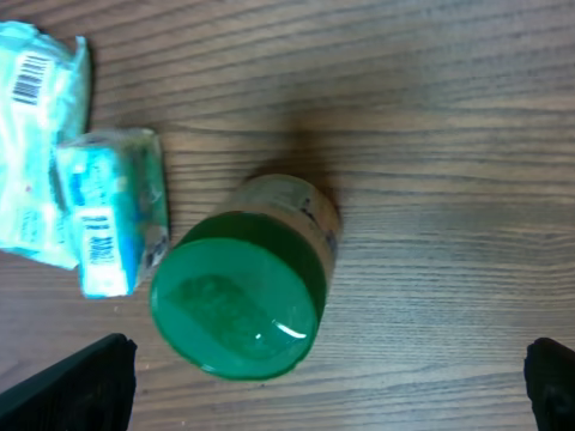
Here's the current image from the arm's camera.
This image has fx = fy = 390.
> If you widened the canvas to add room next to the green lid on the side away from the small teal packet at 110,161, which edge would you extend, right or left?
Right
> Would moving the green lid rightward in the camera view bring it horizontally closer to the small teal packet at 110,161?
No
